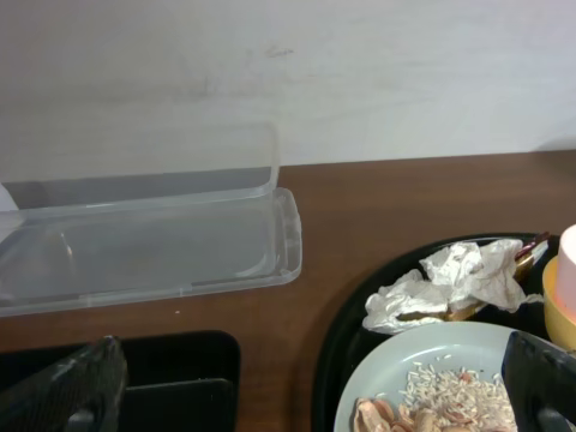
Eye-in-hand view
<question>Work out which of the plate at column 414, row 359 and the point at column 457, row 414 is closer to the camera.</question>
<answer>I'd say the point at column 457, row 414.</answer>
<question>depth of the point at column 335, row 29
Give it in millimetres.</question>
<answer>The depth is 535 millimetres.</answer>
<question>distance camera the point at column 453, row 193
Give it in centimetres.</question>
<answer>Roughly 50.3 centimetres from the viewpoint.</answer>
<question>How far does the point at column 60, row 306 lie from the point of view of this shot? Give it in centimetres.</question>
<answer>Roughly 37.4 centimetres from the viewpoint.</answer>
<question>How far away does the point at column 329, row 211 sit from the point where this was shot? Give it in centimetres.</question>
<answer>Roughly 48.8 centimetres from the viewpoint.</answer>
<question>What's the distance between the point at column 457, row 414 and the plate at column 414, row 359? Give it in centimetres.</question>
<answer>Best guess: 4.6 centimetres.</answer>
